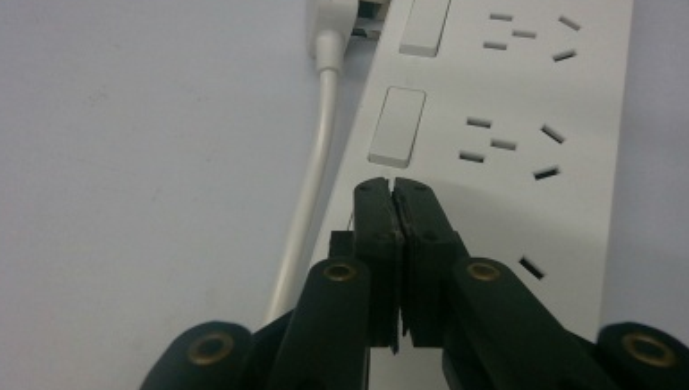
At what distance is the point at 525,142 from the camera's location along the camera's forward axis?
0.123 m

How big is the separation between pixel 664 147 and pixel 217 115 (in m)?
0.182

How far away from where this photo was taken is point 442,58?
0.137 meters

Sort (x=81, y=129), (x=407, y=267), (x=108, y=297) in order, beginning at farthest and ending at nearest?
(x=81, y=129) > (x=108, y=297) > (x=407, y=267)

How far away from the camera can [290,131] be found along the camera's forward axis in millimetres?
170

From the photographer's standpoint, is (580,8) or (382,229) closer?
(382,229)

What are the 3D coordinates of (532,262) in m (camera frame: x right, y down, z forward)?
(0.055, 0.020, 0.113)

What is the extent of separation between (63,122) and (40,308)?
0.090 meters

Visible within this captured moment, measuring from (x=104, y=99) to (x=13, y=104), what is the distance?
0.182ft

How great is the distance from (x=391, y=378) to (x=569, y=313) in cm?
5.4

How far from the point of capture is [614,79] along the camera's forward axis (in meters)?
0.123

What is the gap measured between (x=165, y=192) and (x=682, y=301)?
0.653 feet

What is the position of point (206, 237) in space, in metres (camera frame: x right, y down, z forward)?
(-0.057, 0.017, 0.163)

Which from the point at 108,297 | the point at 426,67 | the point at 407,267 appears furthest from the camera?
the point at 108,297

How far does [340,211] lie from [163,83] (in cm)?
12.9

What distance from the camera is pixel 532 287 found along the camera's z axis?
0.364 ft

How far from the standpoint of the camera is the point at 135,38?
20.4cm

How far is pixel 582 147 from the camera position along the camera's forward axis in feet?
0.390

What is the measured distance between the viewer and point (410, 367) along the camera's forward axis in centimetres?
9.5

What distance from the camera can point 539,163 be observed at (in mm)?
120

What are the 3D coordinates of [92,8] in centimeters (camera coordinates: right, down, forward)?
(-14.1, -10.5, 21.8)

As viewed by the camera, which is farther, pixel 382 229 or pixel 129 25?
pixel 129 25

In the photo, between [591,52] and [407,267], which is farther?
[591,52]
